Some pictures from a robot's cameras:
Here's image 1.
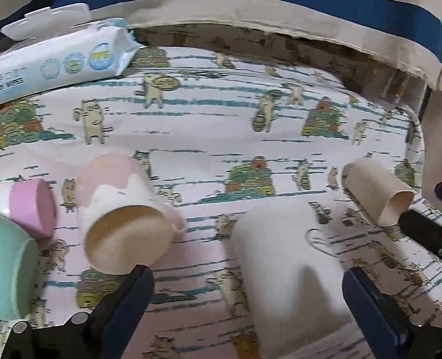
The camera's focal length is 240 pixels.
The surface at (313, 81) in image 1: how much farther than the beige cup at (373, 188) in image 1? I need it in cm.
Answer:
4.7 cm
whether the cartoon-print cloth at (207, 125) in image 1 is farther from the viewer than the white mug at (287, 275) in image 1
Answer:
Yes
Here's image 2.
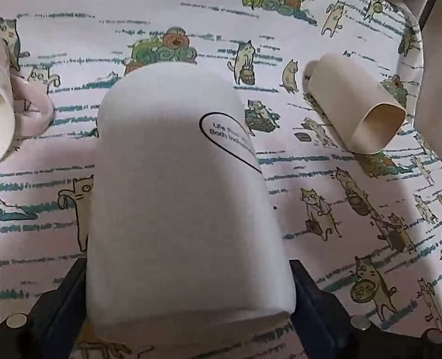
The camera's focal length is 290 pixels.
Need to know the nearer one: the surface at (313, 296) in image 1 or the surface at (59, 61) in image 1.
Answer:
The surface at (313, 296) in image 1
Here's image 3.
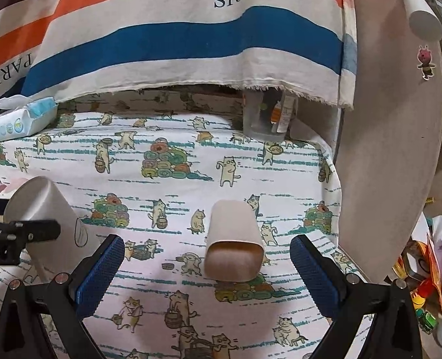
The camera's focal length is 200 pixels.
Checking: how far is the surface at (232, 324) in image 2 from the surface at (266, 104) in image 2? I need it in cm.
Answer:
24.2 cm
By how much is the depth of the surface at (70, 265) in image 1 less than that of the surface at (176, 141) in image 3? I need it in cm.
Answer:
8.2 cm
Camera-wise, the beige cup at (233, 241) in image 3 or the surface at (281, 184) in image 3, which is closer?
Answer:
The beige cup at (233, 241) in image 3
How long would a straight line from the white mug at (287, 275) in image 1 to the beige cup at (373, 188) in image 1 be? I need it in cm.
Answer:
25.4 cm
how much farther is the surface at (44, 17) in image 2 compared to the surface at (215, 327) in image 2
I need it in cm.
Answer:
9.1 cm
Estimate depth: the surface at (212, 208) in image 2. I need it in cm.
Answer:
8.9 cm
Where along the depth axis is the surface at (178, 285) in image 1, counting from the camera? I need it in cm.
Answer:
20.3 cm
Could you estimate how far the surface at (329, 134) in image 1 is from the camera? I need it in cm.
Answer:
34.4 cm
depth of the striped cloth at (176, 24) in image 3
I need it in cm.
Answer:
23.7 cm
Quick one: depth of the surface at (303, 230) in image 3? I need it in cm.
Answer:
34.8 cm
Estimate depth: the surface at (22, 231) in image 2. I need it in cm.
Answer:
13.3 cm
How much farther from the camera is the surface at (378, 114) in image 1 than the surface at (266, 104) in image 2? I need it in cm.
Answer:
6.8 cm
